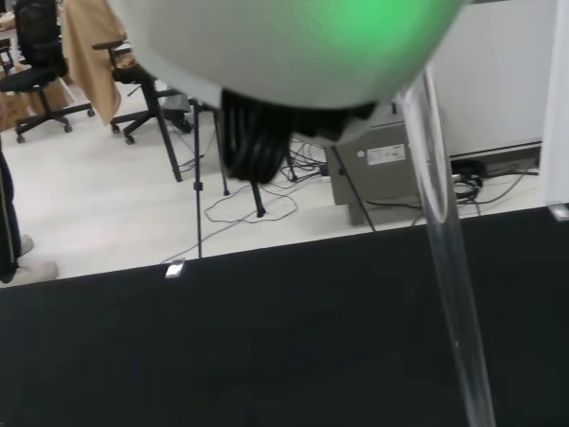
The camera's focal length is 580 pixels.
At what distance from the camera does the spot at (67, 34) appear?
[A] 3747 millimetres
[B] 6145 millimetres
[A]
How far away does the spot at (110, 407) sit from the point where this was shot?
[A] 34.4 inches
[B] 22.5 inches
[B]
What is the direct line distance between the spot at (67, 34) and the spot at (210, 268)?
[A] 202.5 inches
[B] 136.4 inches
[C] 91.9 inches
[B]
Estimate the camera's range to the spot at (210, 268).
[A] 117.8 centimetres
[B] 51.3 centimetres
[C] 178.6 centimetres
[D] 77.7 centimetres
[D]
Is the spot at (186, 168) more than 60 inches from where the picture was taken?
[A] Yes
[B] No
[A]
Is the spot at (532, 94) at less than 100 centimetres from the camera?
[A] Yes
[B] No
[B]
